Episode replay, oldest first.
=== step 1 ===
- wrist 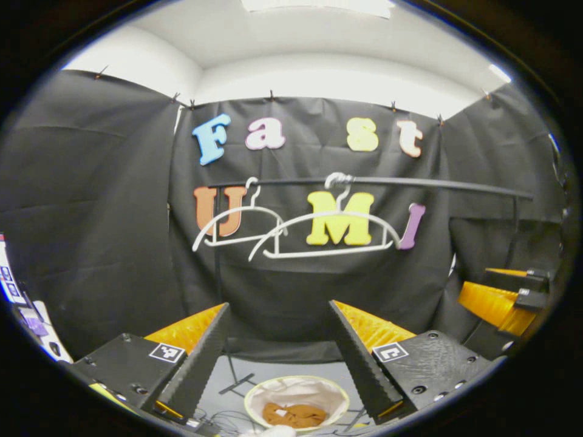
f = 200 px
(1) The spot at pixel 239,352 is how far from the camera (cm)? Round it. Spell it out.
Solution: One hundred centimetres.
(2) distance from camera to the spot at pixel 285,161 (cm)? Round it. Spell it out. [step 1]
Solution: Ninety-four centimetres.
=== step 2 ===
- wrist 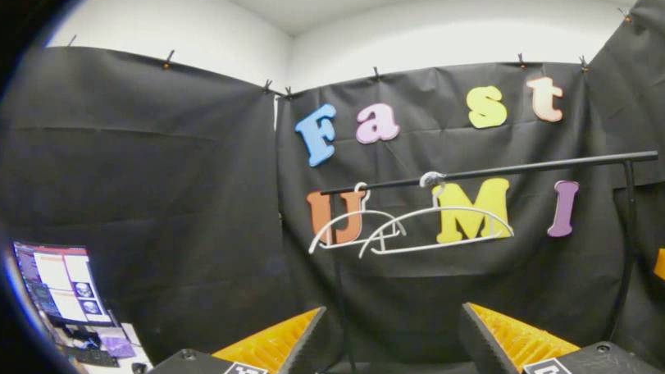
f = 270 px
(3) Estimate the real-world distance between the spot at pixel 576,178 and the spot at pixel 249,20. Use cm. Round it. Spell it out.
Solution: Two hundred fifty-seven centimetres.
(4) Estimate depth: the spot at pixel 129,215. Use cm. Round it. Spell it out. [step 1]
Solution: Sixty-eight centimetres.
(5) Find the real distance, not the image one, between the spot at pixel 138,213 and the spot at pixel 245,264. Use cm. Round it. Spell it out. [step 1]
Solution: Sixty-two centimetres.
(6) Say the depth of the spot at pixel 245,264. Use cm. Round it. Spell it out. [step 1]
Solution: Ninety-five centimetres.
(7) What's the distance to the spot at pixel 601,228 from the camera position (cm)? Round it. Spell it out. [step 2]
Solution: Sixty-three centimetres.
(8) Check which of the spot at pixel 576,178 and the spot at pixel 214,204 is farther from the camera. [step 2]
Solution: The spot at pixel 214,204.
